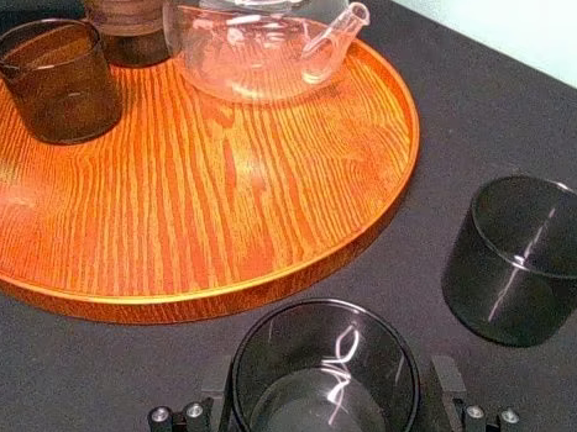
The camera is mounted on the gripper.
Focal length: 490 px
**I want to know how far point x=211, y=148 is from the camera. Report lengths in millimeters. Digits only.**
336

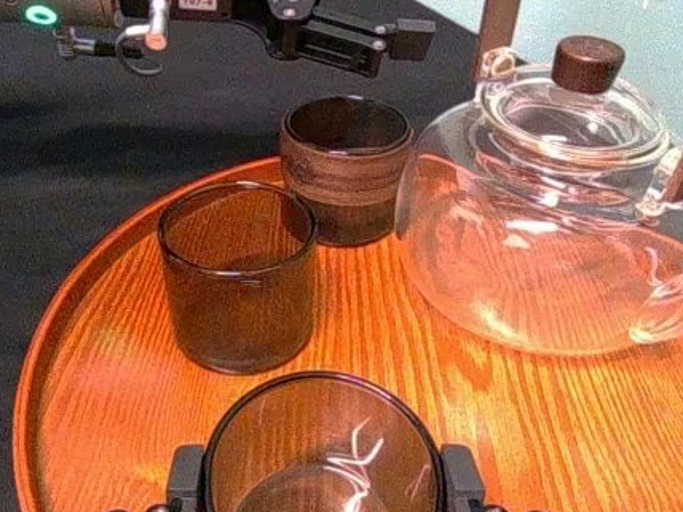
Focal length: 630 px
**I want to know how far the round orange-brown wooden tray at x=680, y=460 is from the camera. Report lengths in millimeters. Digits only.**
248

